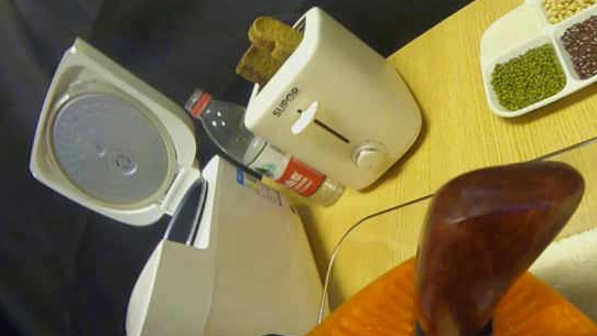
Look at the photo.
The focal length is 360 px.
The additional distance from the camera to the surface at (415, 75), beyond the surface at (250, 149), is 6.9 cm.
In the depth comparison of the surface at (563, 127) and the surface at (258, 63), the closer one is the surface at (563, 127).
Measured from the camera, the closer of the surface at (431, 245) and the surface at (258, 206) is the surface at (431, 245).
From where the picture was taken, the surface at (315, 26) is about 31.0 cm away.
